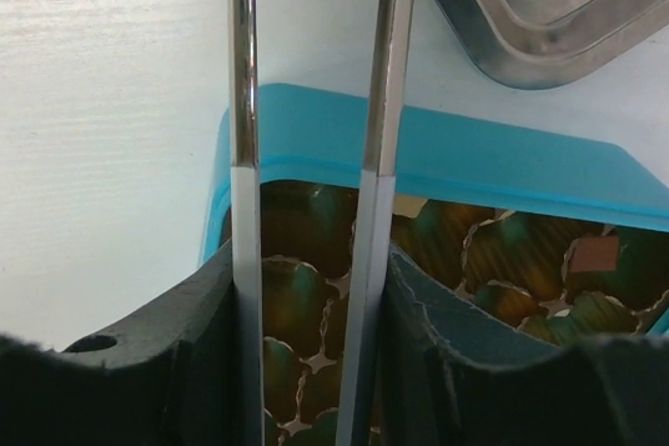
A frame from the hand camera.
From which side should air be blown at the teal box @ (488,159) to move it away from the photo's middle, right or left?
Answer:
Left.
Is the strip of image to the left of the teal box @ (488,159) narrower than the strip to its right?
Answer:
No.
